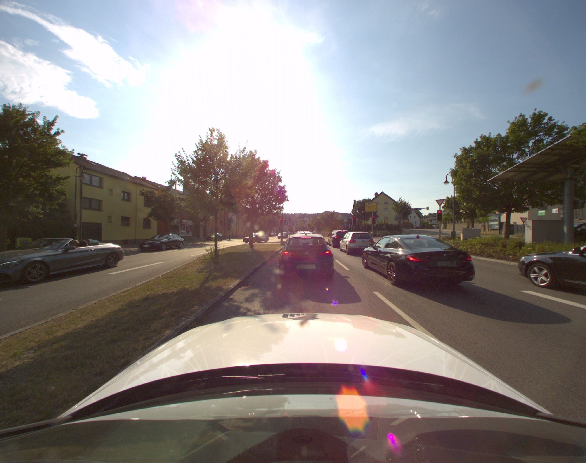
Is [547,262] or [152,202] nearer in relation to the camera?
[547,262]

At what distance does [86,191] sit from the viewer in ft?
64.7

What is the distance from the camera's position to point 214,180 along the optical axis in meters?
8.99

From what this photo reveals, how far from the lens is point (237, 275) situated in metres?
7.06

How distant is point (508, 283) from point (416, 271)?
10.5 ft

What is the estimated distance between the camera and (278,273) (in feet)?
25.8

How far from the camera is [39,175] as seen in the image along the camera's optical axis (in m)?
12.5

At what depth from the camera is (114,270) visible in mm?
9169

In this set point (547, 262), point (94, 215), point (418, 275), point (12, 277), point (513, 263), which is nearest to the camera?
point (418, 275)

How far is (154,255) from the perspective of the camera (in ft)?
49.5

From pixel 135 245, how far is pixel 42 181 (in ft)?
41.8

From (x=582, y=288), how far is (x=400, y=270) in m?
3.77

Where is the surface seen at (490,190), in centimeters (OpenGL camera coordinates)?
(1184, 238, -1341)

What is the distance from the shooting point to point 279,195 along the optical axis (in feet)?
59.6

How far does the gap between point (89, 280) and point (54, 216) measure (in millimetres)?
16821

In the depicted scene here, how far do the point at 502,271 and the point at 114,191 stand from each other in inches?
1209

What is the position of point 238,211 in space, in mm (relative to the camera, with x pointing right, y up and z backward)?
(-4681, 1456, -17442)

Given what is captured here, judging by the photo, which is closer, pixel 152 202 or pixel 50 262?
pixel 50 262

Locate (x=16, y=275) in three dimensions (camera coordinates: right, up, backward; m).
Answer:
(-8.73, -1.40, -6.82)

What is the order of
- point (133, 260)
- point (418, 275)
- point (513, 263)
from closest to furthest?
point (418, 275) → point (513, 263) → point (133, 260)

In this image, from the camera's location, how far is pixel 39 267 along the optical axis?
22.8 ft

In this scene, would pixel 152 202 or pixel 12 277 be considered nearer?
pixel 12 277

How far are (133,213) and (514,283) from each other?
31854mm
